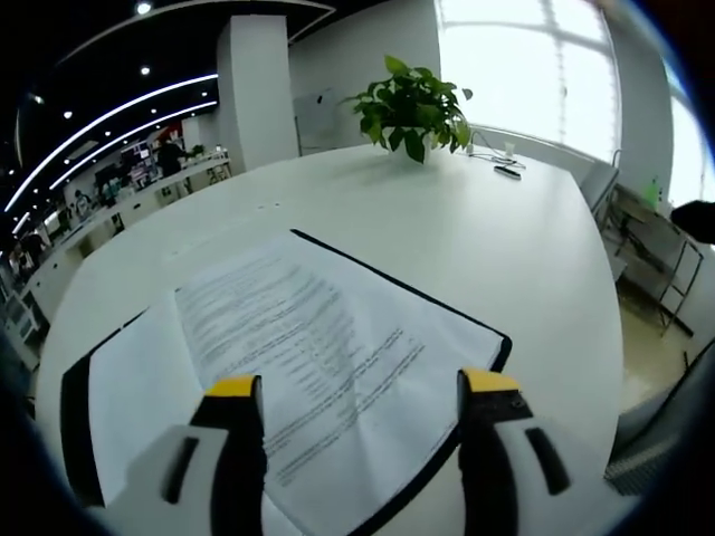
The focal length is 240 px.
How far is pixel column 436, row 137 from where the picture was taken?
about 65.9 cm

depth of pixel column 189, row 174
about 160.9 cm

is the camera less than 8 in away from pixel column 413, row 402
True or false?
true

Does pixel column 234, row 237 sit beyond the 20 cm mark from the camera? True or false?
true

